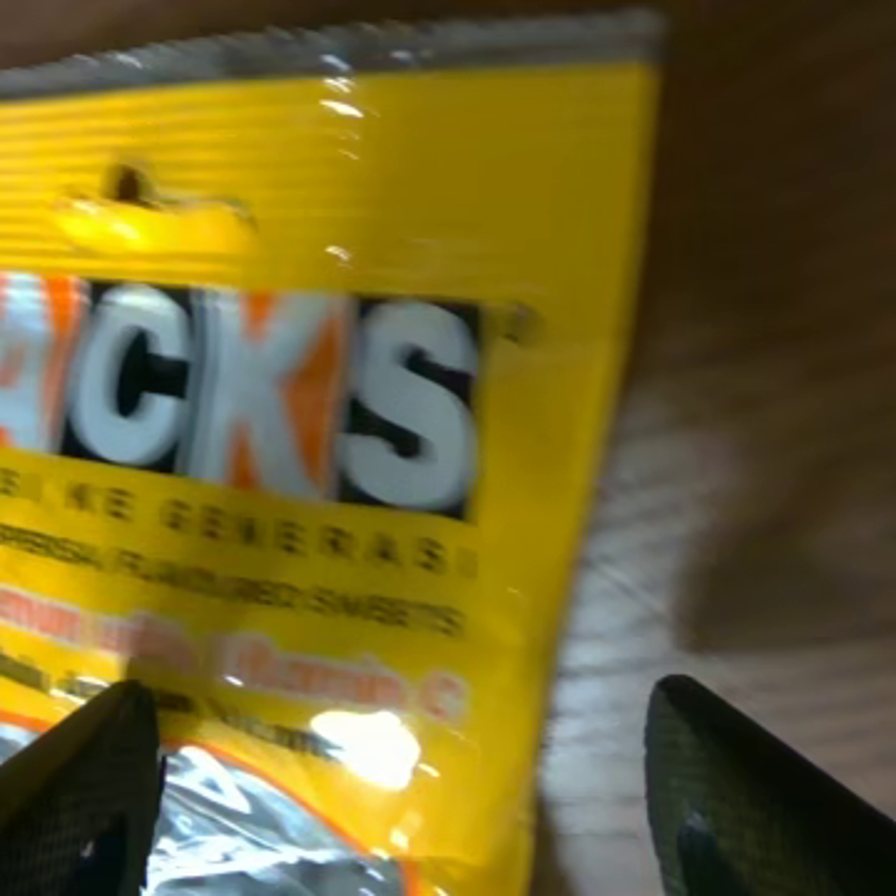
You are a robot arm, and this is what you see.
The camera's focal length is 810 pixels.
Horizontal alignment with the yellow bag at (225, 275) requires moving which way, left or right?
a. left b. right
a
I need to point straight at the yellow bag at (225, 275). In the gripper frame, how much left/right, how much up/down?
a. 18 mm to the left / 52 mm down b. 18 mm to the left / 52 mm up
b
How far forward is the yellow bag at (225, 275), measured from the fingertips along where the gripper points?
14 mm
